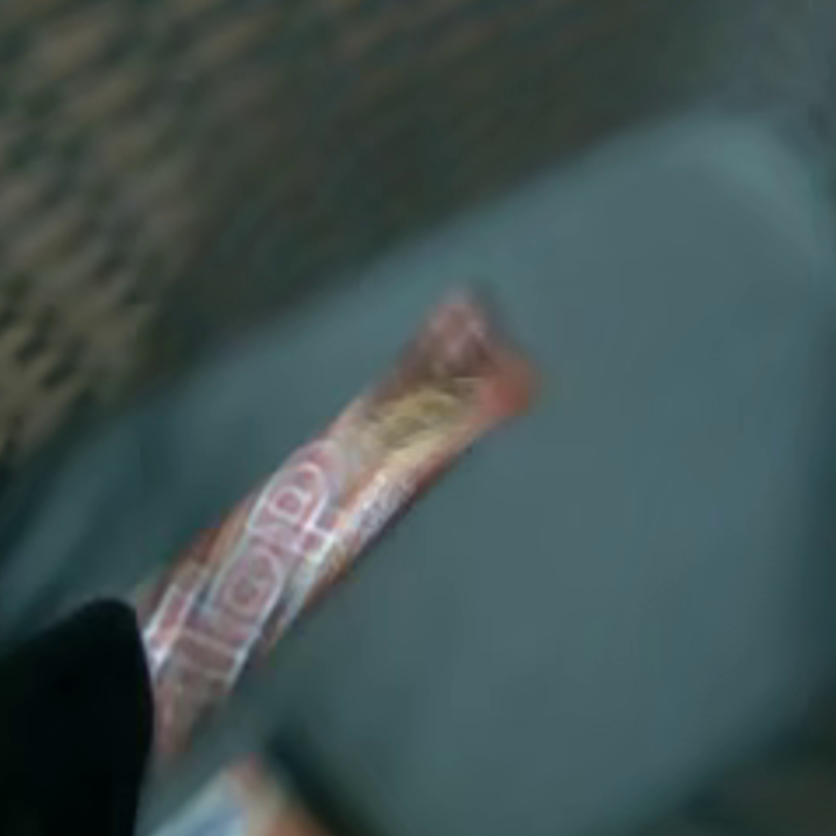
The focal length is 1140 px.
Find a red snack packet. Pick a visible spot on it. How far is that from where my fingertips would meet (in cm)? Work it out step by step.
Where the fingertips would meet: at (580, 666), depth ≈ 9.5 cm
Red snack packet: at (253, 571), depth ≈ 40.3 cm
Ahead = object depth - fingertip depth = 40.3 - 9.5 = 30.8 cm
Right of the fingertips ≈ -11.9 cm
Down from the fingertips ≈ 7.6 cm
Distance = √(ahead² + right² + down²) = √(30.8² + (-11.9)² + 7.6²) = 33.9 cm
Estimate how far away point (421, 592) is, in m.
0.421
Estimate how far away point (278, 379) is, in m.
0.449
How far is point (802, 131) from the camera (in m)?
0.485
